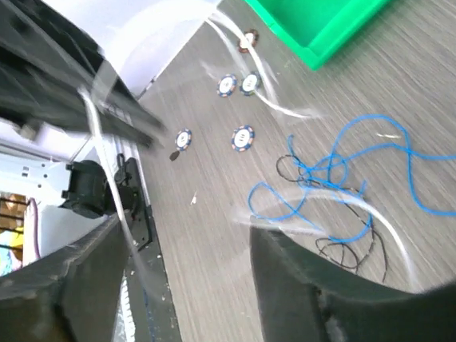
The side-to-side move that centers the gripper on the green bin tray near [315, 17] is 16.5 cm right.
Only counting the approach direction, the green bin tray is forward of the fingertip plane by 39.3 cm.
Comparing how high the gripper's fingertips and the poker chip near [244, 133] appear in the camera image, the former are lower.
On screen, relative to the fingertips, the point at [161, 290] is lower.
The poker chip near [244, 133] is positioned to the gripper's right.
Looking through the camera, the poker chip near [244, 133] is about 51.2 cm away.
